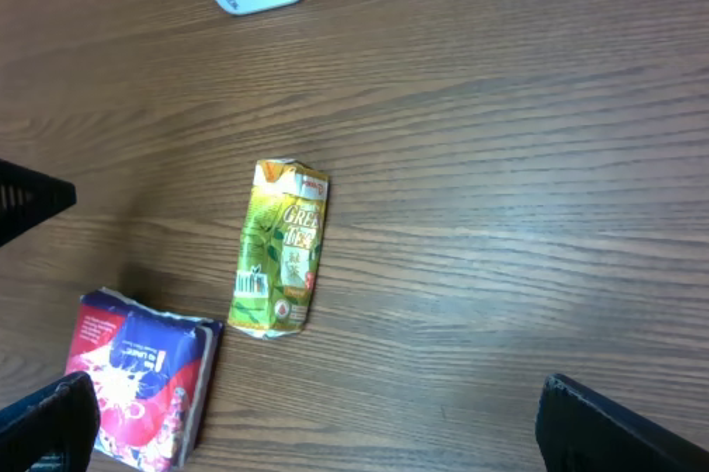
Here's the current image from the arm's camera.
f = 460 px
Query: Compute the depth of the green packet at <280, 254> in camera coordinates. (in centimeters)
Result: About 35.5 centimeters.
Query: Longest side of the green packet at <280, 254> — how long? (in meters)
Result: 0.133 meters end to end.
